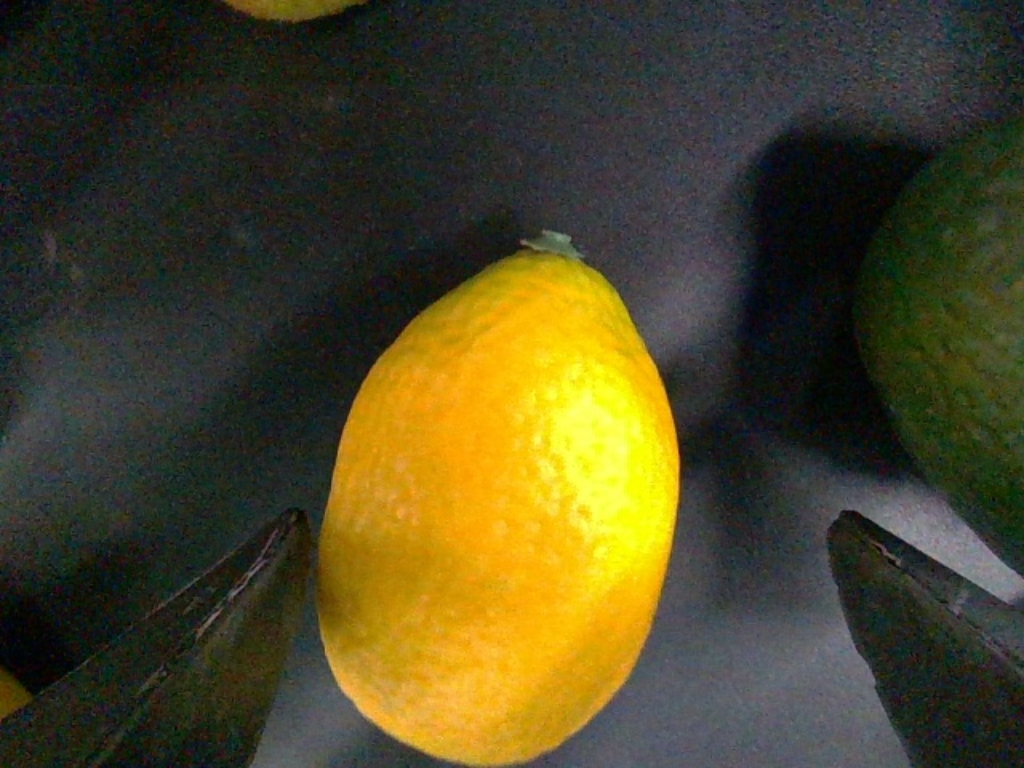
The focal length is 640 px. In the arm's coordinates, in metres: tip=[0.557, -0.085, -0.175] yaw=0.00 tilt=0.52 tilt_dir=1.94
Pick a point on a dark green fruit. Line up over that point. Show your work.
Dark green fruit: at (951, 352)
Where the gripper would land: (562, 534)
Offset right in the image: about 0.051 m
Offset up in the image: about 0.029 m
Image right, in the arm's axes = (cos(yaw), sin(yaw)) = (cos(0.00), sin(0.00)) = (1.000, 0.000)
Image up, in the arm's axes = (-sin(yaw), cos(yaw)) = (0.000, 1.000)
Move = offset right * image right + offset up * image up = 0.051 * (1.000, 0.000) + 0.029 * (0.000, 1.000) = (0.051, 0.029) m
Goal = tip + move = (0.557, -0.085) + (0.051, 0.029) = (0.608, -0.056) m
Length of the move = sqrt(0.051^2 + 0.029^2) = 0.059 m
Lined up before moving (within 0.02 m)? 0.059 >= 0.02, so no
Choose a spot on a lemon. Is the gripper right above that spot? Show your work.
Lemon: at (500, 511)
Where the gripper would land: (562, 534)
Offset right in the image: about -0.006 m
Offset up in the image: about 0.008 m
Image right, in the arm's axes = (cos(yaw), sin(yaw)) = (cos(0.00), sin(0.00)) = (1.000, 0.000)
Image up, in the arm's axes = (-sin(yaw), cos(yaw)) = (0.000, 1.000)
Move = offset right * image right + offset up * image up = -0.006 * (1.000, 0.000) + 0.008 * (0.000, 1.000) = (-0.006, 0.008) m
Goal = tip + move = (0.557, -0.085) + (-0.006, 0.008) = (0.551, -0.077) m
Length of the move = sqrt((-0.006)^2 + 0.008^2) = 0.010 m
Lined up (within 0.02 m)? 0.010 < 0.02, so yes
